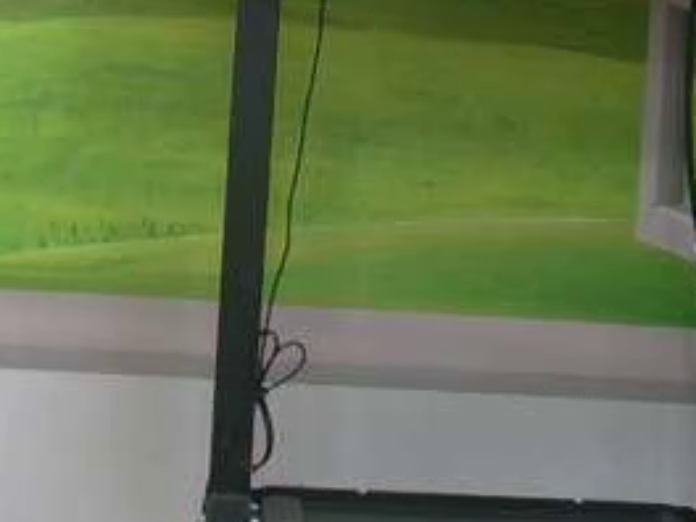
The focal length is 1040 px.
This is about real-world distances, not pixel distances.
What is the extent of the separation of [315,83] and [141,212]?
0.236 metres

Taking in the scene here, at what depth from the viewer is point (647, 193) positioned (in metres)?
1.167

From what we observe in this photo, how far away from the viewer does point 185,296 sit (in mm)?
1134

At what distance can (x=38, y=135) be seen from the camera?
1131 mm

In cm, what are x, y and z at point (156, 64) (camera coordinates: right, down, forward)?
(-20.6, -21.0, 114.2)

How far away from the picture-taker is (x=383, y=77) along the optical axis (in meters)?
1.154

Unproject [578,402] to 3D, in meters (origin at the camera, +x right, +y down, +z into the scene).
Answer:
(0.260, 0.160, 1.155)

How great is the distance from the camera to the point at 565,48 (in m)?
1.168

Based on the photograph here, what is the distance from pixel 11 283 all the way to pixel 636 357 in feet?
2.282

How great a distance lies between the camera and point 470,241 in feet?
3.784

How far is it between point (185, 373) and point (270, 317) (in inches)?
4.35

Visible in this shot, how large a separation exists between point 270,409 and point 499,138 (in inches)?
15.50

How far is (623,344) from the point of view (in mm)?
1160

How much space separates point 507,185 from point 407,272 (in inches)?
5.82

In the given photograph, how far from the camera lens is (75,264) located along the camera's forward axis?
1128mm

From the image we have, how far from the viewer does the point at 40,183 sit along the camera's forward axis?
1129 mm

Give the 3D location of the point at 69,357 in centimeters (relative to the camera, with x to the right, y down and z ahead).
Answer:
(-30.3, 10.6, 112.3)

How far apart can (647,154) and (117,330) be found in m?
0.620
